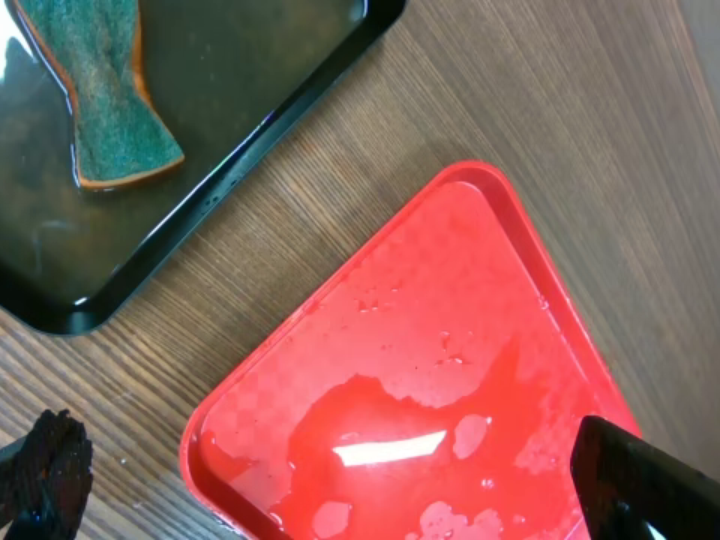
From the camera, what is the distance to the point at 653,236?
47.5cm

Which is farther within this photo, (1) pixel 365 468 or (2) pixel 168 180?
(1) pixel 365 468

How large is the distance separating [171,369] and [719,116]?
21.38 inches

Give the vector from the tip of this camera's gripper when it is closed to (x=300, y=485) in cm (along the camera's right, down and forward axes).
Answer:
(-3.5, 11.6, 24.2)

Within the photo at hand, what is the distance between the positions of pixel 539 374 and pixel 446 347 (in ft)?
0.36

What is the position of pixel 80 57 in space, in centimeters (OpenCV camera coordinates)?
(-12.5, -9.5, 20.8)

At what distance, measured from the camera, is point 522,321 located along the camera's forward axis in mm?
409

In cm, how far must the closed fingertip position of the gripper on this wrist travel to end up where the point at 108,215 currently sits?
20.8

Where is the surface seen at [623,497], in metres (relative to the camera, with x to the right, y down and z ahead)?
(0.043, 0.037, 0.081)

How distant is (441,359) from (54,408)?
25.9 centimetres

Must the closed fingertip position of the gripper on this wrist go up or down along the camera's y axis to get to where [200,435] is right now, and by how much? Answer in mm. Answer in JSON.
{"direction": "down", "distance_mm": 69}

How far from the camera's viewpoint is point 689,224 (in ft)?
1.64

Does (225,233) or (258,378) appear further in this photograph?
(258,378)

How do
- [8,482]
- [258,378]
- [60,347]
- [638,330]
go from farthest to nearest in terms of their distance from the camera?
[638,330]
[258,378]
[60,347]
[8,482]

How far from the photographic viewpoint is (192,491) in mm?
285

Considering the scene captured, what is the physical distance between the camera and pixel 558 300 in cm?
41.0

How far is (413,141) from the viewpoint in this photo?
1.099 ft

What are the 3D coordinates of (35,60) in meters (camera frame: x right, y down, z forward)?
(-0.157, -0.101, 0.224)

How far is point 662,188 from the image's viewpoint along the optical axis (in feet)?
1.54

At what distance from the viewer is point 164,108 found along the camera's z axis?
254 millimetres

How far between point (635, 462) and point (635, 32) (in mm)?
450

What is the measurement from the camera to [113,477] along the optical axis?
0.28 m

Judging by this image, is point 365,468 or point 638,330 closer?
point 365,468

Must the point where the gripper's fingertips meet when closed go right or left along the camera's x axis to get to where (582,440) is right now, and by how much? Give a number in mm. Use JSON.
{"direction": "right", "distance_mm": 49}

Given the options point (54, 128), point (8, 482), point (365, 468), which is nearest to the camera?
point (8, 482)

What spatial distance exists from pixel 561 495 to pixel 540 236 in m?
0.26
